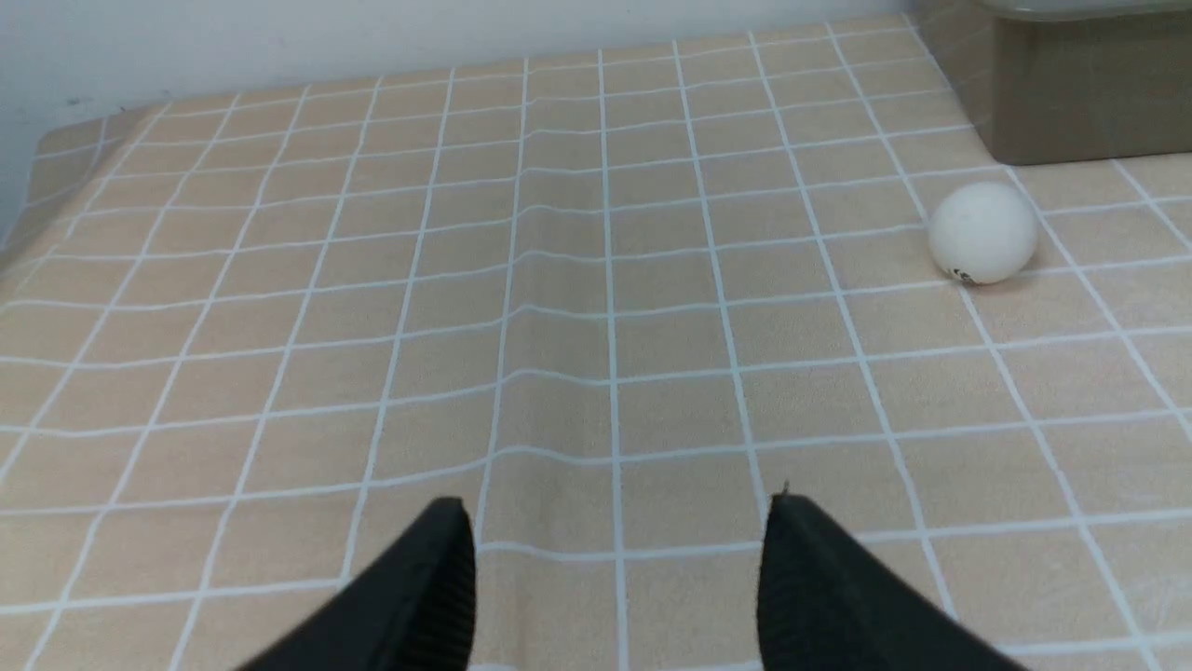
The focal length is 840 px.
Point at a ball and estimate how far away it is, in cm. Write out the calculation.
Pixel: (982, 229)
Edge pixels: (983, 182), (983, 283)
Apparent size = 283 - 182 = 101 px
Actual size ≈ 4.0 cm
Depth = focal length * actual size / apparent size = 840 * 4.0 / 101 = 33.3 cm
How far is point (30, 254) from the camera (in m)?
0.434
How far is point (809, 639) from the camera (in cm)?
9.6
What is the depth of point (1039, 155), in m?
0.395
